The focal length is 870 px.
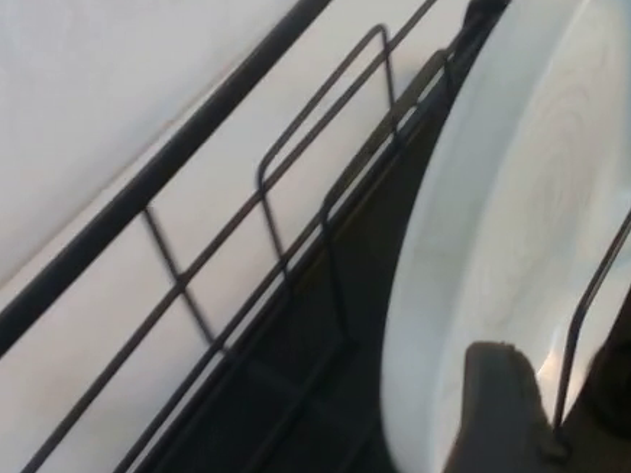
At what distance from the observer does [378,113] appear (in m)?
0.464

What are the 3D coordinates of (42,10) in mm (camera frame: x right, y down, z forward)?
(-127, -106, 419)

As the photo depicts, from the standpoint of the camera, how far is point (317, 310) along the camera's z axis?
0.390m

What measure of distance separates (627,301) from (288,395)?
0.146 metres

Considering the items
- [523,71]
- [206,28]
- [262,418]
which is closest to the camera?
[523,71]

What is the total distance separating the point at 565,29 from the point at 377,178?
0.252 metres

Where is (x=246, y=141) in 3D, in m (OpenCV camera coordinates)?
(-0.037, -0.052, 0.477)

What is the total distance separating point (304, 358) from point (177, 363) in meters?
0.061

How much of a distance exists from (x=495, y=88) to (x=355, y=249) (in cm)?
23.4

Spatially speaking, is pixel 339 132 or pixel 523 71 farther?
pixel 339 132

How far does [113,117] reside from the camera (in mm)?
476

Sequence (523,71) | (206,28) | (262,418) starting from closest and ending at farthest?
1. (523,71)
2. (262,418)
3. (206,28)

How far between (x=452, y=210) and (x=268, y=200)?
0.276m

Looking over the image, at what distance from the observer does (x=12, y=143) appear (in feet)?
1.429

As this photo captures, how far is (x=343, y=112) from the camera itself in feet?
1.546

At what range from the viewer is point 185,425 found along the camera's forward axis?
1.223 feet

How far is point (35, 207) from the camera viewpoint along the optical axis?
1.507ft

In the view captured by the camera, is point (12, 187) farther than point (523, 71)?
Yes

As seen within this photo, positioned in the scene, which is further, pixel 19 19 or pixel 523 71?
pixel 19 19

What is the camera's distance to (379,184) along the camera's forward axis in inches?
16.70

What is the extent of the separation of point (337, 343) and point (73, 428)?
4.77 inches

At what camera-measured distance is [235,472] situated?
1.161ft

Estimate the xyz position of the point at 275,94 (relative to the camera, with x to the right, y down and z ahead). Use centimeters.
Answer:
(-2.2, -8.0, 49.3)
